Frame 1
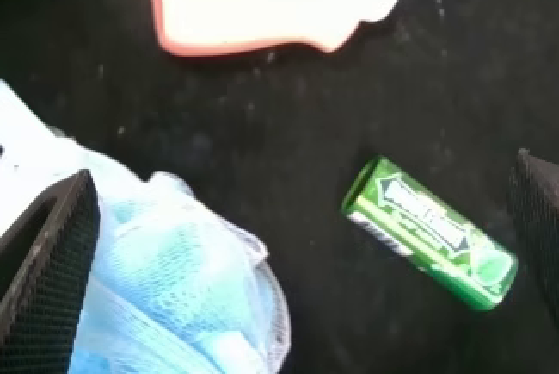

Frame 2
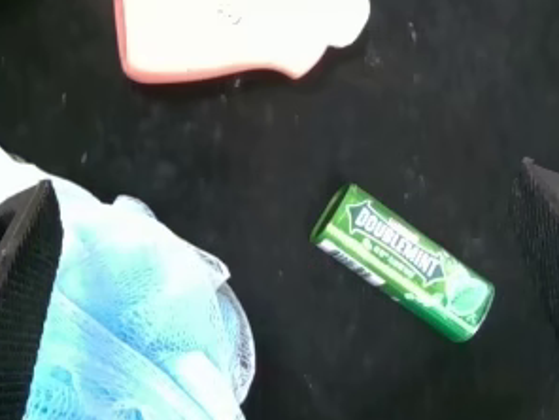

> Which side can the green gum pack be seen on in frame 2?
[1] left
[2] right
[2]
